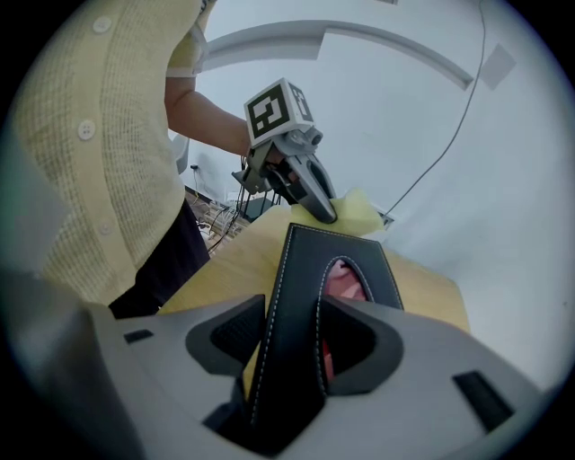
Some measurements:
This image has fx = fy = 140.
nearer item, the surface at [282, 113] vs the surface at [304, 169] = surface at [282, 113]
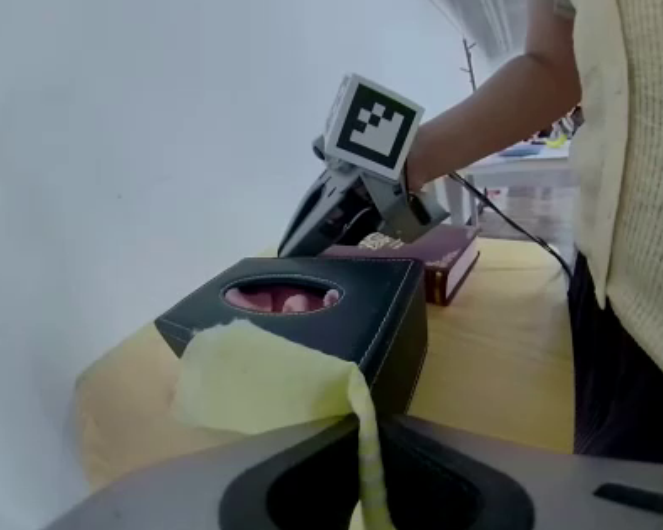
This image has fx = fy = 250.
nearer item, the surface at [408, 320] vs the surface at [182, 170] = surface at [408, 320]
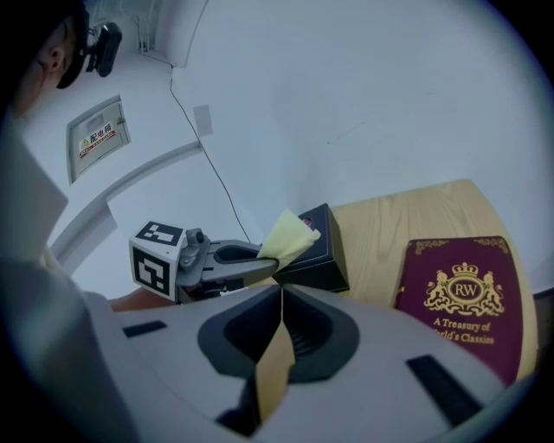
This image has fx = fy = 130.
nearer item, the cloth seen at [290, 239] vs the box seen at [316, 252] = cloth
